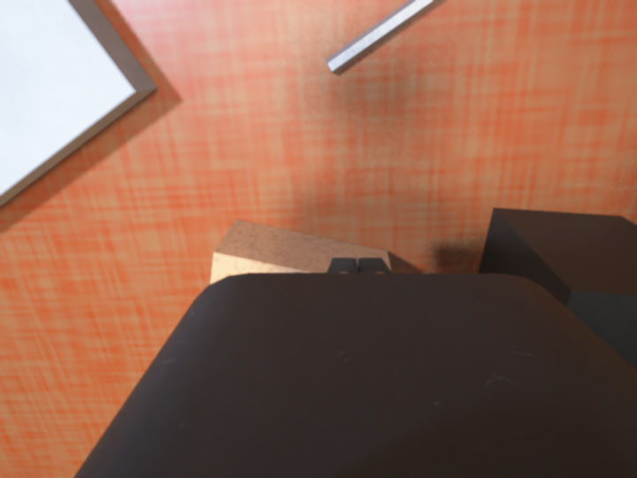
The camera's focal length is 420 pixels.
Operator: Camera distance of pixel (249, 69)? Answer in m. A rough figure will do. Answer in a sentence.
Robot: It's roughly 0.21 m from the lens.
Operator: camera to pixel (220, 204) distance pls
Answer in m. A rough figure will do. Answer in a sentence.
Robot: It's about 0.24 m away.
Operator: How long would a straight line from pixel (237, 167) to pixel (620, 65) be? Answer in m. A rough figure will do. Answer in a sentence.
Robot: I get 0.20 m.
Operator: Between pixel (37, 196) and pixel (220, 204), what's the distance? Answer in m. A rough figure will do. Tell me briefly.
Robot: Around 0.11 m.
